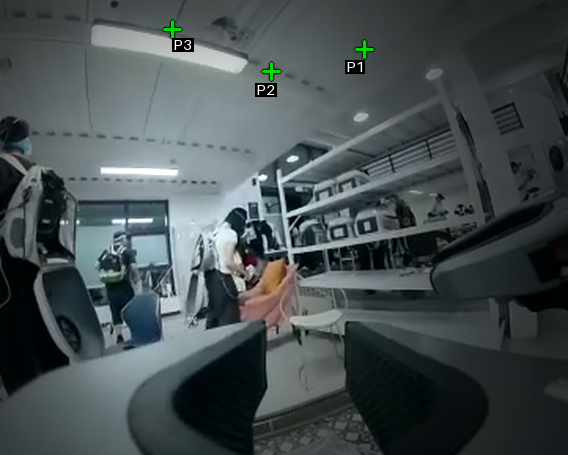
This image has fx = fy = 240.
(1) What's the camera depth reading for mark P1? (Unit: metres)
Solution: It's 2.03 metres away.
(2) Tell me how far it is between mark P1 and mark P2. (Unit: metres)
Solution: About 1.05 metres apart.
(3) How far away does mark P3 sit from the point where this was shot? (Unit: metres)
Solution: Maybe 1.54 metres.
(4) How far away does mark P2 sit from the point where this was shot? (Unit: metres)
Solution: 2.29 metres, roughly.
